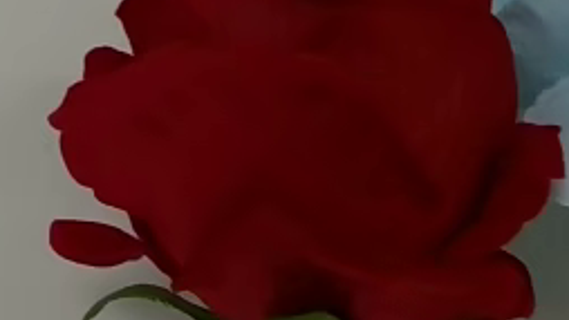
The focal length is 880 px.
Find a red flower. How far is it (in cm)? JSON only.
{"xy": [375, 144], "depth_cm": 12.5}
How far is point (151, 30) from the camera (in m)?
0.144
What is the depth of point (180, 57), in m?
0.130
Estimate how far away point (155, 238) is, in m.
0.148
